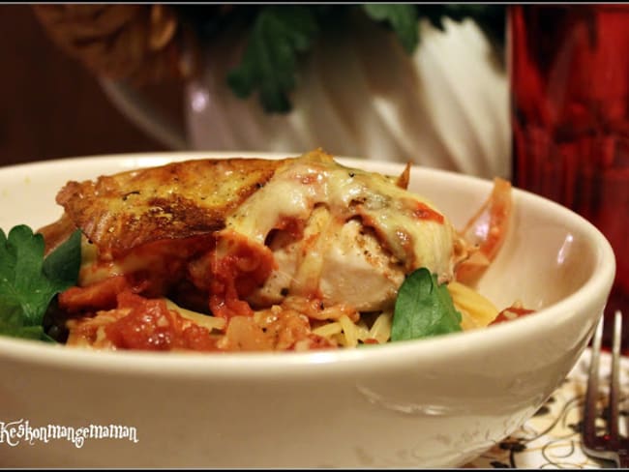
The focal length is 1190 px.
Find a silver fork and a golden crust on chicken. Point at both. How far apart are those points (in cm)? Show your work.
Silver fork: at (590, 413), depth ≈ 36.7 cm
Golden crust on chicken: at (162, 201), depth ≈ 35.2 cm
Gap in the image plane ≈ 14.6 cm
Depth gap = 36.7 − 35.2 = 1.5 cm
Total distance = √(gap in the image plane² + depth gap²) = √(14.6² + 1.5²) = 14.7 cm
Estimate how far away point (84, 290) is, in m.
0.345
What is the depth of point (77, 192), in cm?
36.5
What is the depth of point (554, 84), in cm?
47.8
